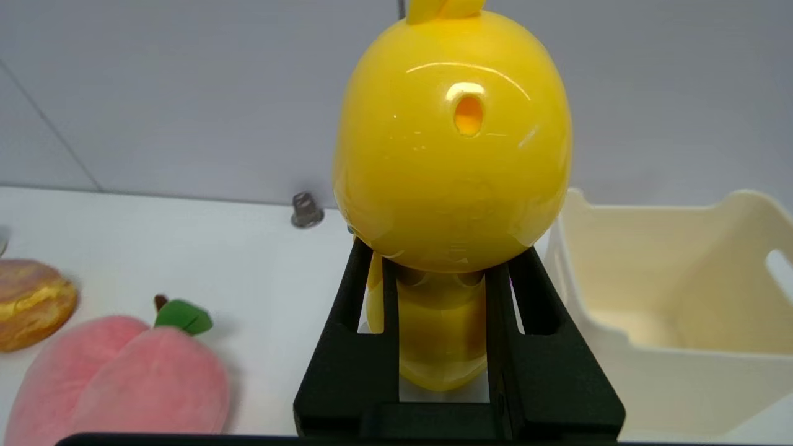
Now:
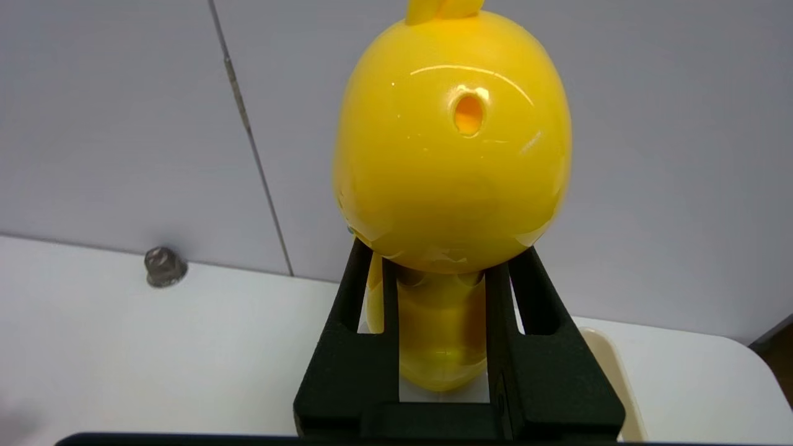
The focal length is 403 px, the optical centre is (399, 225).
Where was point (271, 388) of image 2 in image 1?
hidden
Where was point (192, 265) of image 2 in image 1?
[327, 211]
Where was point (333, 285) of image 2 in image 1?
hidden
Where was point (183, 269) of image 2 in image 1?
[321, 213]
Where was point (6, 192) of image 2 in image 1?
[175, 154]
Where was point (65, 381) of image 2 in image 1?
[244, 298]
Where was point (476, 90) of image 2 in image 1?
moved
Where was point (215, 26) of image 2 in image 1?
out of view
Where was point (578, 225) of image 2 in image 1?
[704, 130]
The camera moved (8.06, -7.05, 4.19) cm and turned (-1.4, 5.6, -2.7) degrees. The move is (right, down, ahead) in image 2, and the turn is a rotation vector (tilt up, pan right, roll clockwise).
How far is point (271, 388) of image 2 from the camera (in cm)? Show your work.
Match in image 1: hidden, so can't triangulate
Depth ≈ 30.8 cm
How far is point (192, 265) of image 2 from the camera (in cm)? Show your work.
Match in image 1: (327, 211)
Lens distortion: small
Without the rotation = (327, 211) rotated by (1.4, -5.6, 2.7) degrees = (286, 196)
Shift in x = 286 − 192 = 94 px
Pixels from centre = 286 − 399 = -113 px
Depth = (focal length × move right − pixels from centre × move ahead) ÷ shift = (403 × 8.06 − (-113) × 4.19) ÷ 94 = (3248.18 − (-473.47)) ÷ 94 = 3721.65 ÷ 94 = 39.6 cm
